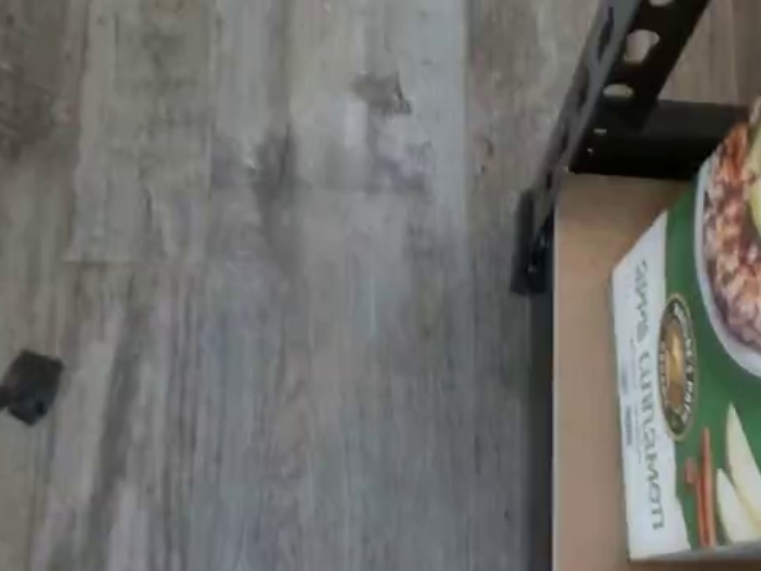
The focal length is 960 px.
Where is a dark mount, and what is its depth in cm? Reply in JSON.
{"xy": [28, 392], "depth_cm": 46.0}
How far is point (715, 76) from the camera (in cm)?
54.1
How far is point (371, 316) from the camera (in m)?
0.489
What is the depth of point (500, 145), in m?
0.519
